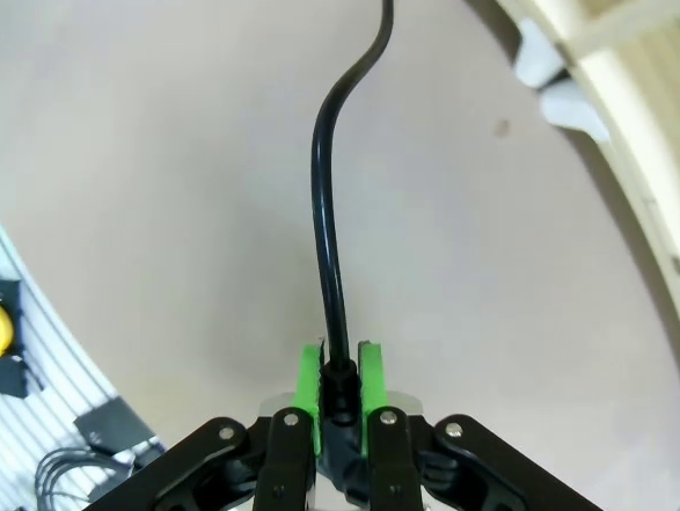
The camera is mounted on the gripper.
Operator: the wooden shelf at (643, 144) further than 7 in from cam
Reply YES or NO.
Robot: YES
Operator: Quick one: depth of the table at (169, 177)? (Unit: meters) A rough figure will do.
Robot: 0.27
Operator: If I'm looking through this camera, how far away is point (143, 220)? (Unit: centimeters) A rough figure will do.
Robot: 27
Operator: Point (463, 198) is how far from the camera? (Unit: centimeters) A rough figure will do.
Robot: 30
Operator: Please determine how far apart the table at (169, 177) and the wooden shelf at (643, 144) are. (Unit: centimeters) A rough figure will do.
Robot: 34
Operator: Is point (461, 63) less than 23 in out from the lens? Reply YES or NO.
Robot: YES
